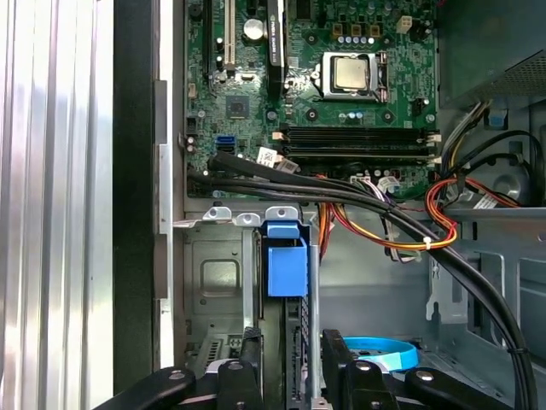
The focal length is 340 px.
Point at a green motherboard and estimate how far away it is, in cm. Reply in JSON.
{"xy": [232, 102], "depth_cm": 32.1}
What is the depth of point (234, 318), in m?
0.330
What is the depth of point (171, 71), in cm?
17.0
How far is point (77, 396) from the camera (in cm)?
32.3
